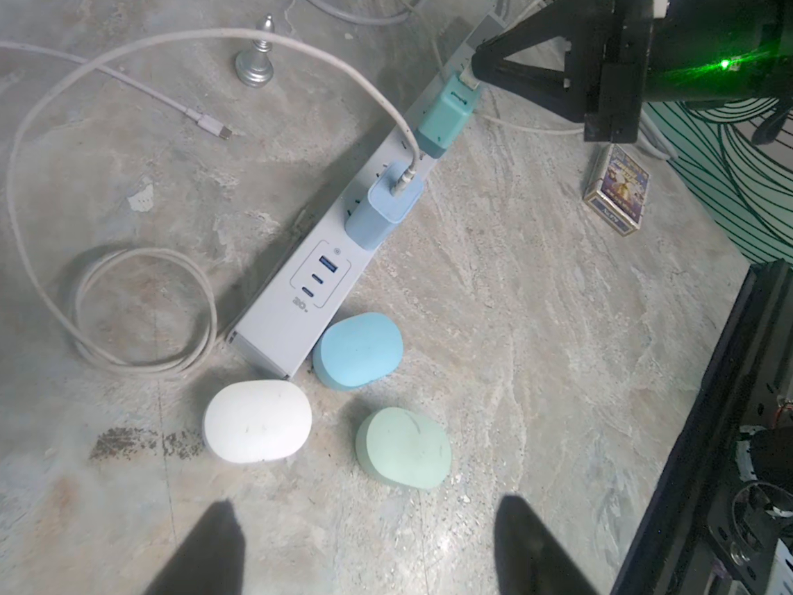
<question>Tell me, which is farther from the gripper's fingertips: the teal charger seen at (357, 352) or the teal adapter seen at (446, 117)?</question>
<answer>teal adapter</answer>
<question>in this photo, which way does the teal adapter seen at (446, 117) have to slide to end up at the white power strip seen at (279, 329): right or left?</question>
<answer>left</answer>
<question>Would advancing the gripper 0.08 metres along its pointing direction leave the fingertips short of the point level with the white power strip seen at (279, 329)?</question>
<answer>Yes</answer>
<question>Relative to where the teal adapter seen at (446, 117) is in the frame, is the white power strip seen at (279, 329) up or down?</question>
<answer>down</answer>
